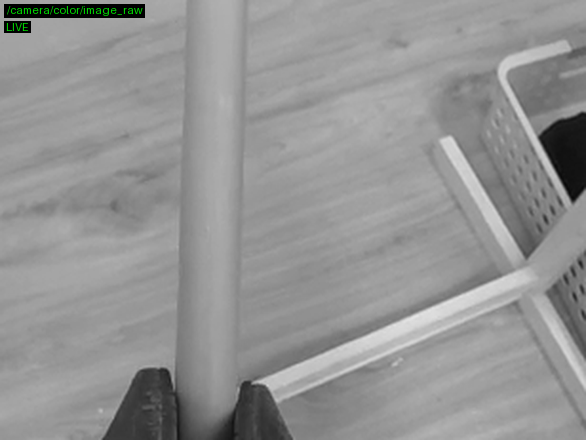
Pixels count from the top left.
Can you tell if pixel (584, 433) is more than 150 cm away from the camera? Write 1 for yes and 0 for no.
0

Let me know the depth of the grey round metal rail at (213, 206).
13.0 cm

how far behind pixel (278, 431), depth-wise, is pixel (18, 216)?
52.5 cm

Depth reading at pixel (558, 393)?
61.6 cm

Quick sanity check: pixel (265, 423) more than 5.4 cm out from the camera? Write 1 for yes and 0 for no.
1

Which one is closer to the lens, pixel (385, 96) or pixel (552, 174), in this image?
pixel (552, 174)

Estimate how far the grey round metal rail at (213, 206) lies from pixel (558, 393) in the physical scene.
54.4 cm

